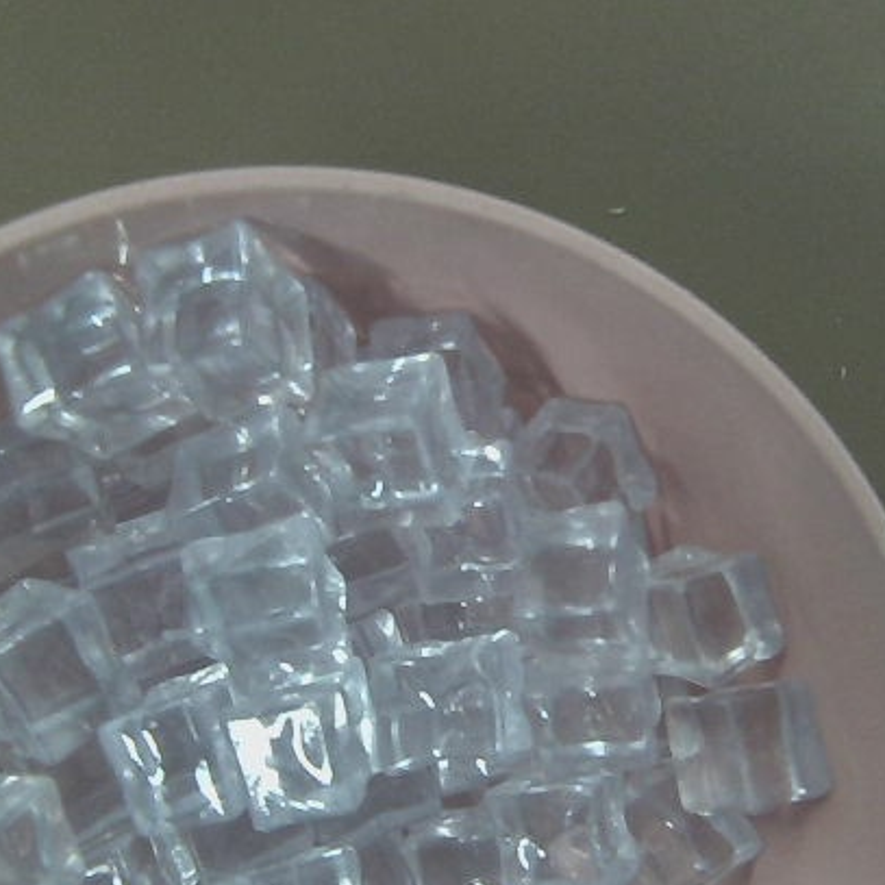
Planning a pinch grasp on the ice at <746, 744>: how wide is it in inches? Tell me briefly.
Answer:
Probably around 1 inch.
